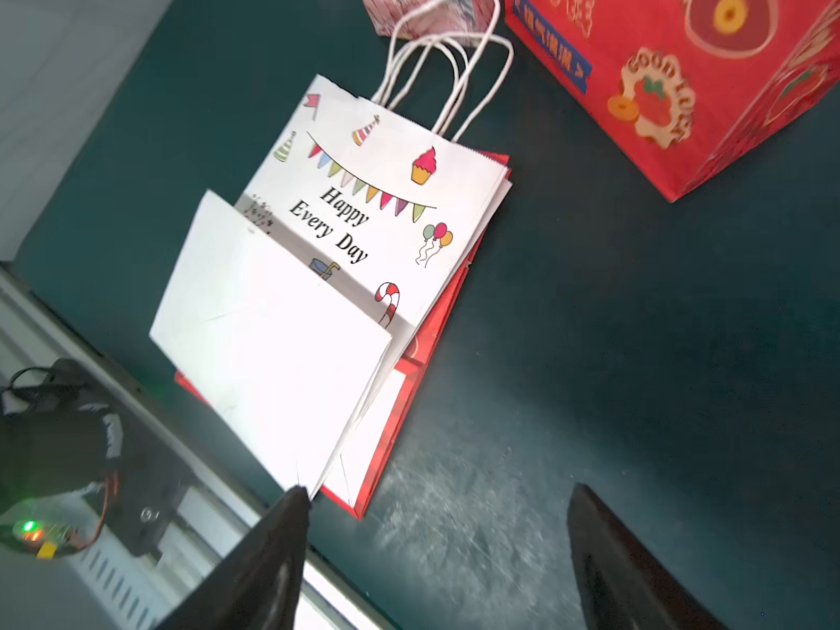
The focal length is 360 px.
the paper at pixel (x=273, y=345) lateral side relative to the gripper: left
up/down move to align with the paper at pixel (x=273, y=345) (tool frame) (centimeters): 5.8 down
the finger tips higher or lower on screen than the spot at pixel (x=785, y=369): lower
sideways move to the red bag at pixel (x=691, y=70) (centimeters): 13.8 to the right
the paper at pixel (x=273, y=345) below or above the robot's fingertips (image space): above
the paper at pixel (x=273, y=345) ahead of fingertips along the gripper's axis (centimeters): 16.3
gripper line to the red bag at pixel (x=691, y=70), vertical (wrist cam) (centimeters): 10.6 up
